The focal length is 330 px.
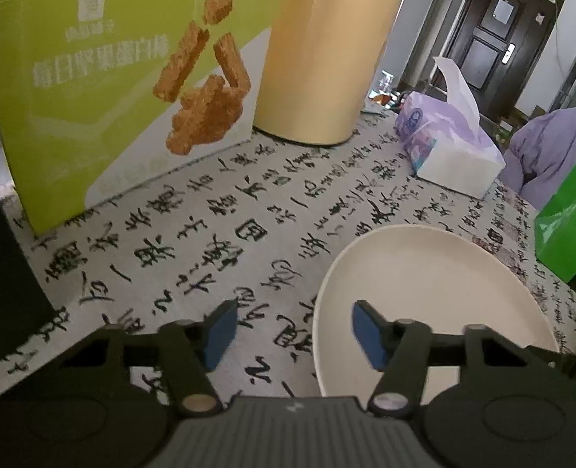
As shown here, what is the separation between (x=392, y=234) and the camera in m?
0.231

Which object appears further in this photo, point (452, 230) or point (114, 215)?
point (452, 230)

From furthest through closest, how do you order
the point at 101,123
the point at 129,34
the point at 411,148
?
the point at 411,148 → the point at 101,123 → the point at 129,34

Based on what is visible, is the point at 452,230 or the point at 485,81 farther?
the point at 485,81

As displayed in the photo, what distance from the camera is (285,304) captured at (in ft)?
0.669

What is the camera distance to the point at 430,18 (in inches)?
112.06

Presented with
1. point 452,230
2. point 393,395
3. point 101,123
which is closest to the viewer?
point 393,395

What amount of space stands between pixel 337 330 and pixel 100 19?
0.225 m

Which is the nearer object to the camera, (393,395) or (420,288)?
(393,395)

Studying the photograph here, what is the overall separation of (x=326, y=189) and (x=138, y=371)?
21.8 cm

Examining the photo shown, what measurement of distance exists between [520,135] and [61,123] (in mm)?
1126

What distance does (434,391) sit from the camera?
17.5 centimetres

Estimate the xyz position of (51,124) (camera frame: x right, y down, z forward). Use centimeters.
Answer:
(-14.0, -6.3, 14.8)

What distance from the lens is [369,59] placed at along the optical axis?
294mm

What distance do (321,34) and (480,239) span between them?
0.862 ft

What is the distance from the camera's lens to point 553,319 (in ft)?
0.826

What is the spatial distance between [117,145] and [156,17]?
0.298ft

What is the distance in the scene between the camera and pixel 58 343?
143 mm

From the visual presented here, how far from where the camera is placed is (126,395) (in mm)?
59

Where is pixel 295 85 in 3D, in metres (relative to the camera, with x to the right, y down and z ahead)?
(0.007, -0.144, 0.295)

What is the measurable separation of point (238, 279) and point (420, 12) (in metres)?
3.273

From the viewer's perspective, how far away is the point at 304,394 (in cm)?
16.4

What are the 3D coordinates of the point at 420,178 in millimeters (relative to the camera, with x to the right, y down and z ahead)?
(156, -65, 361)
